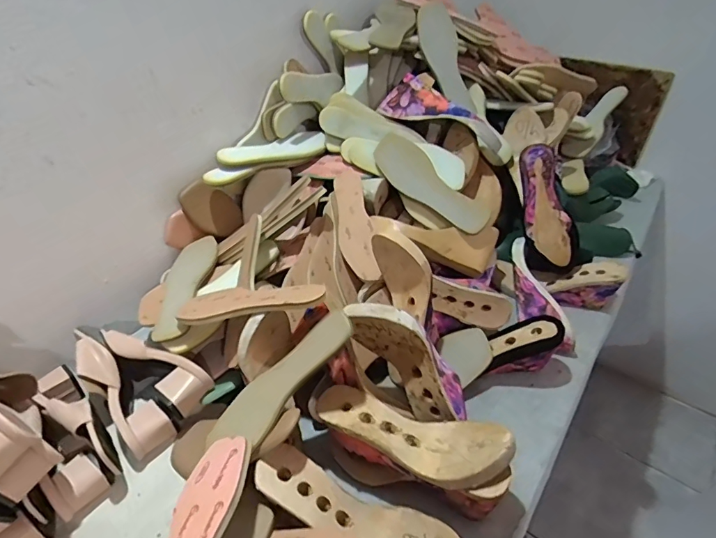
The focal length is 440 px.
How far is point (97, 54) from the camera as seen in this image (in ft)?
1.99

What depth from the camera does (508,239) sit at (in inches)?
35.69

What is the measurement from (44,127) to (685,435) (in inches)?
69.81

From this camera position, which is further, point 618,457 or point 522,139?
point 618,457

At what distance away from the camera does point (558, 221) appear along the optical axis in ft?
2.57

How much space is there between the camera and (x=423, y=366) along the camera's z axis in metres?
0.60

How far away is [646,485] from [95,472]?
1400mm

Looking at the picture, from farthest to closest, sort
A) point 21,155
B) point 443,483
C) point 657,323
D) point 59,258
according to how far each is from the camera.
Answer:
point 657,323 → point 59,258 → point 21,155 → point 443,483

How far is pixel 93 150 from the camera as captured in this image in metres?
0.64

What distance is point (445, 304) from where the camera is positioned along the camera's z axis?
717 mm

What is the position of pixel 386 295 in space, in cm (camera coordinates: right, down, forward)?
(4.4, 4.1, 69.5)

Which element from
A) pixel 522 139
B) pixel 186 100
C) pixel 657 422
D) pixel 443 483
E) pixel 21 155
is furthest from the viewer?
pixel 657 422

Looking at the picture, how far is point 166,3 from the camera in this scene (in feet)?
2.28

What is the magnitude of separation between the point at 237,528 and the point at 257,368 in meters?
0.19

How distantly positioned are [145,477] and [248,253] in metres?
0.34

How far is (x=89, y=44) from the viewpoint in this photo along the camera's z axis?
59.6cm

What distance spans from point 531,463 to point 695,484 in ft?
3.42

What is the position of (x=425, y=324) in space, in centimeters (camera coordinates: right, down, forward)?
(10.1, 8.3, 66.8)

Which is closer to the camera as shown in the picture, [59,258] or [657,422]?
[59,258]

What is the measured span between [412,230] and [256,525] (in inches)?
18.82

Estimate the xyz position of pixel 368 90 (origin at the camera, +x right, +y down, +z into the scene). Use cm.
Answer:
(2.1, -36.3, 90.8)

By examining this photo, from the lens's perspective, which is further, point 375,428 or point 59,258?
point 59,258

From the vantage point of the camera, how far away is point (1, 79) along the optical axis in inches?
20.83
